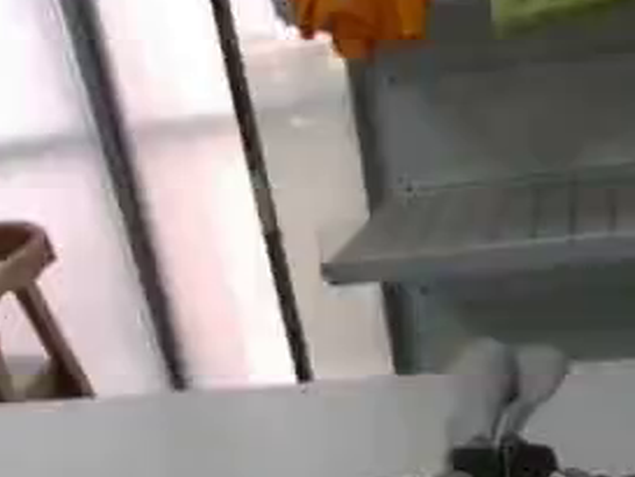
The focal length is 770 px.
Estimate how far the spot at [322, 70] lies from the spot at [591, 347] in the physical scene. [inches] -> Somewhere around 31.3 inches.
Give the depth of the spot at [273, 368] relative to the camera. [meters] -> Depth: 1.953 meters.
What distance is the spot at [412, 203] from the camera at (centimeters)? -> 136.9 centimeters.
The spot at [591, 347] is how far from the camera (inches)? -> Approximately 54.0 inches.
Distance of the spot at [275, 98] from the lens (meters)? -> Somewhere near 1.740 meters.
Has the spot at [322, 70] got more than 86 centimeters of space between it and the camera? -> yes
